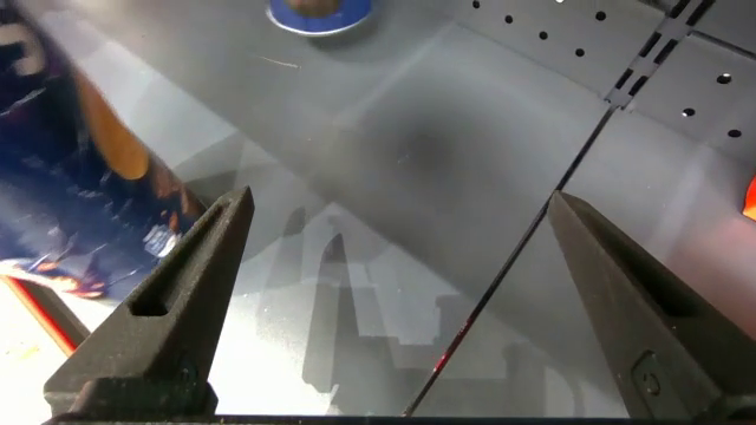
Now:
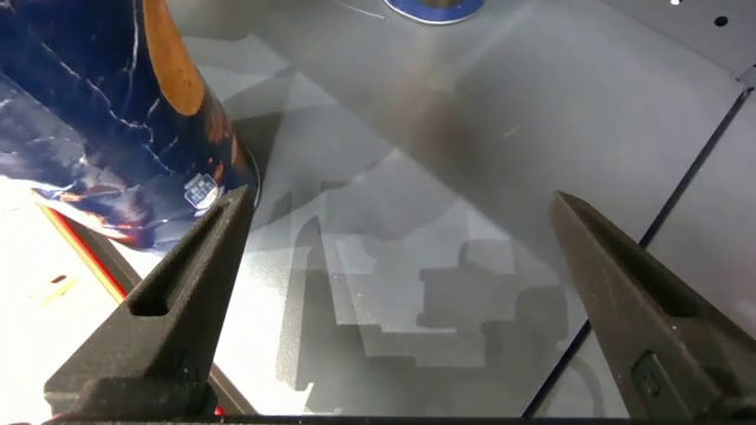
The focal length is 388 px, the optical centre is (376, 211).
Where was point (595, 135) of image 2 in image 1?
[485, 155]
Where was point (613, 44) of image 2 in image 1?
[501, 75]
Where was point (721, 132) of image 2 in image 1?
[595, 145]
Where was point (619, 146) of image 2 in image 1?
[505, 164]
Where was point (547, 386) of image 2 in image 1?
[438, 381]
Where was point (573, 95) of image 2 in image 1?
[465, 121]
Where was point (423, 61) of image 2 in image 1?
[333, 102]
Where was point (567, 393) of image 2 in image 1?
[456, 386]
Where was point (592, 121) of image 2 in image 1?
[481, 143]
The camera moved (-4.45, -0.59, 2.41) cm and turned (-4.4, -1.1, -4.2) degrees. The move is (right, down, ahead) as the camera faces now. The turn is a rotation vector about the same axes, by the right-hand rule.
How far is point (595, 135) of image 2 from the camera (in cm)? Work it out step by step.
Same point in image 1: (485, 155)
Lens distortion: small
Corrected for the turn = (485, 155) rotated by (4.4, 1.1, 4.2) degrees = (500, 132)
Parallax in x = 500 − 595 = -95 px
Pixels from centre = 500 − 376 = 124 px
Depth = (focal length × move right − pixels from centre × move ahead) ÷ parallax = (388 × (-4.45) − 124 × 2.41) ÷ (-95) = (-1726.6 − 298.84) ÷ (-95) = -2025.44 ÷ (-95) = 21.3 cm
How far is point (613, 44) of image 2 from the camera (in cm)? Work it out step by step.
Same point in image 1: (501, 75)
Lens distortion: small
Corrected for the turn = (501, 75) rotated by (4.4, 1.1, 4.2) degrees = (524, 50)
Parallax in x = 524 − 613 = -89 px
Pixels from centre = 524 − 376 = 148 px
Depth = (focal length × move right − pixels from centre × move ahead) ÷ parallax = (388 × (-4.45) − 148 × 2.41) ÷ (-89) = (-1726.6 − 356.68) ÷ (-89) = -2083.28 ÷ (-89) = 23.4 cm
